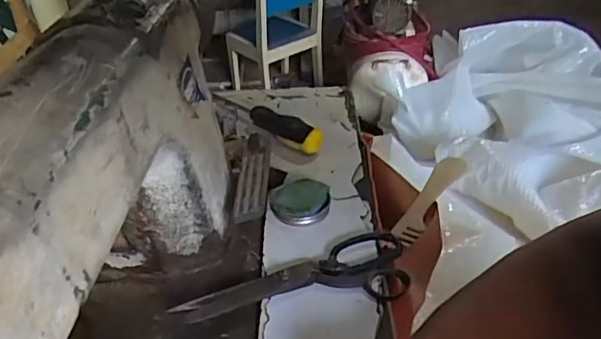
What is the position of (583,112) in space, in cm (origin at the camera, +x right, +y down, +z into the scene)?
(75.7, -15.1, 148.7)

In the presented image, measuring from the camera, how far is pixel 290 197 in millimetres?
486

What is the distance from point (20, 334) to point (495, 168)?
1.11 metres

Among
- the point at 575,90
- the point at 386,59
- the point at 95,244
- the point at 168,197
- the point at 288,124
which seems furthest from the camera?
the point at 386,59

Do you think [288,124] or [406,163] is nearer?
[288,124]

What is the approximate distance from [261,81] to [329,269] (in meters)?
1.89

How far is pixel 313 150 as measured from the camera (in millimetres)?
567

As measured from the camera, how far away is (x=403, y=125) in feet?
5.13

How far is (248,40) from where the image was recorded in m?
2.07

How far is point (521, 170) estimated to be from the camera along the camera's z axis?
115.8 cm

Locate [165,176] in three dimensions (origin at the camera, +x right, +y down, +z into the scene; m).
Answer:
(-0.098, 0.005, 0.376)

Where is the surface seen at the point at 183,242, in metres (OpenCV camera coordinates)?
(-0.096, 0.060, 0.425)

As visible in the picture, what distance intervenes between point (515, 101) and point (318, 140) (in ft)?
4.30

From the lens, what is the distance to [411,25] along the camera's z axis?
70.08 inches

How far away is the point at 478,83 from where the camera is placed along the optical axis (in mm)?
1704

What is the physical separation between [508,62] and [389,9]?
0.40m

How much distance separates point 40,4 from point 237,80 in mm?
898

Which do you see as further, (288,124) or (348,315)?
(288,124)

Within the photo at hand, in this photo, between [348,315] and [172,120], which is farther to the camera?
[348,315]

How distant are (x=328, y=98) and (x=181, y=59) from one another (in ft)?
1.03

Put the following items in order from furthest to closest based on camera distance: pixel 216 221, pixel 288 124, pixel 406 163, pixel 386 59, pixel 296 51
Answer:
pixel 296 51 → pixel 386 59 → pixel 406 163 → pixel 288 124 → pixel 216 221

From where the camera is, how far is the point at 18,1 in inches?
59.66

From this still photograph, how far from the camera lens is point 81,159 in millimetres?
217
